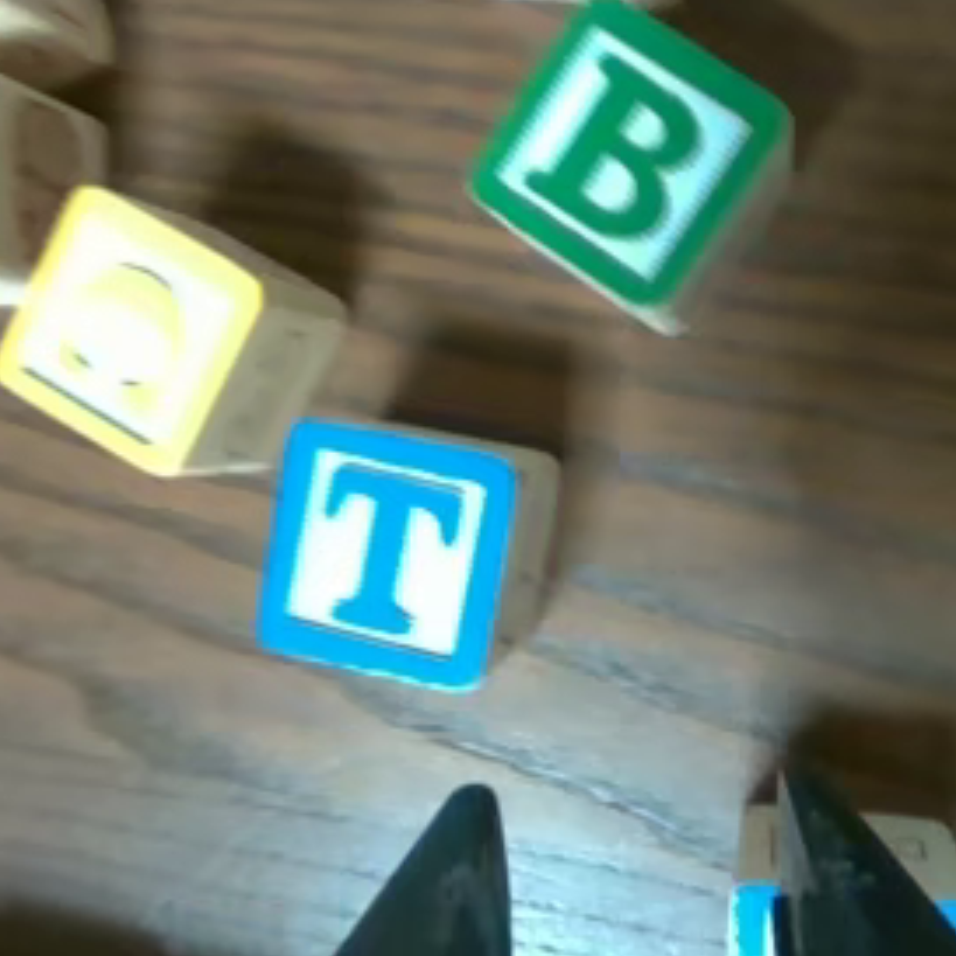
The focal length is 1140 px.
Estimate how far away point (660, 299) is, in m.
0.138
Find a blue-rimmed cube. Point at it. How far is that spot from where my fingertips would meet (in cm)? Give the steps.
Where the fingertips would meet: pixel (606, 877), depth: about 9.5 cm
Blue-rimmed cube: pixel (404, 576), depth: about 14.3 cm
Forward = object depth - fingertip depth = 14.3 - 9.5 = 4.8 cm
Right of the fingertips: about -2.5 cm
Down from the fingertips: about -2.0 cm
Distance = sqrt(forward^2 + right^2 + down^2) = sqrt(4.8^2 + (-2.5)^2 + (-2.0)^2) = 5.8 cm
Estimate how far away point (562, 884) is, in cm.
17.1
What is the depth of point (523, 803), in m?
0.172
